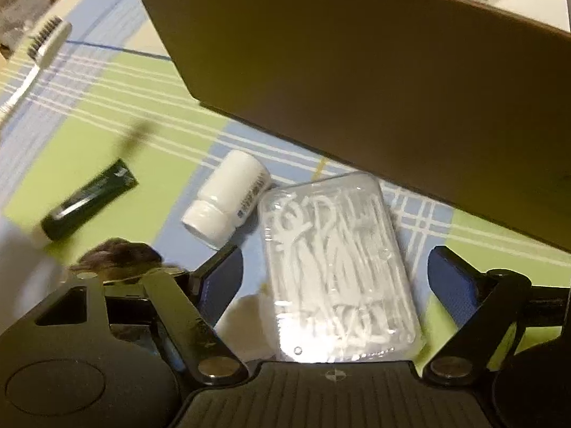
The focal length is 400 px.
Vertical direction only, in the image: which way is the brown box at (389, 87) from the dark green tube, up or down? up
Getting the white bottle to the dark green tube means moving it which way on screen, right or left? left
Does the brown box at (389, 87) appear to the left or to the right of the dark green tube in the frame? right
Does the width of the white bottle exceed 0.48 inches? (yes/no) Yes
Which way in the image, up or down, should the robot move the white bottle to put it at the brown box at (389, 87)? up
